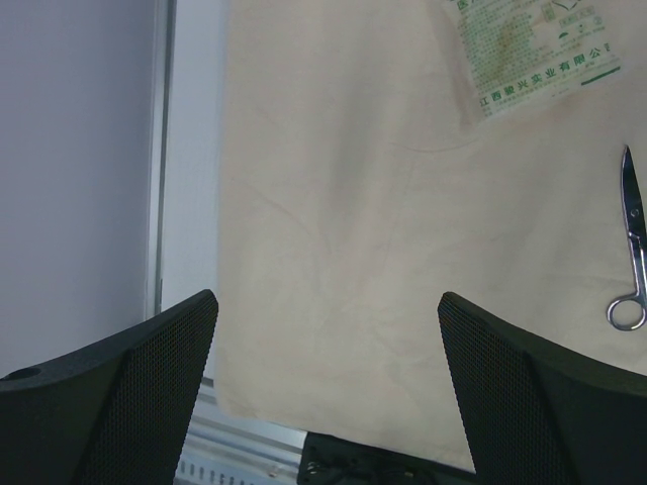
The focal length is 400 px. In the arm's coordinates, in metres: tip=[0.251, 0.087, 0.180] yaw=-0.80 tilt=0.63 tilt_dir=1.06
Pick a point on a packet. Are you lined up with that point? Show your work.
Packet: at (527, 51)
Where the gripper would land if it went straight down: (374, 218)
Offset right in the image ≈ 0.091 m
Offset up in the image ≈ 0.110 m
Image right, in the arm's axes = (cos(yaw), sin(yaw)) = (cos(-0.80), sin(-0.80)) = (0.697, -0.717)
Image up, in the arm's axes = (-sin(yaw), cos(yaw)) = (0.717, 0.697)
Move = offset right · image right + offset up · image up = 0.091 · (0.697, -0.717) + 0.110 · (0.717, 0.697) = (0.142, 0.011) m
Goal = tip + move = (0.251, 0.087) + (0.142, 0.011) = (0.393, 0.098) m
Length of the move = √(0.142² + 0.011²) = 0.142 m
Lined up (within 0.02 m)? 0.142 ≥ 0.02, so no
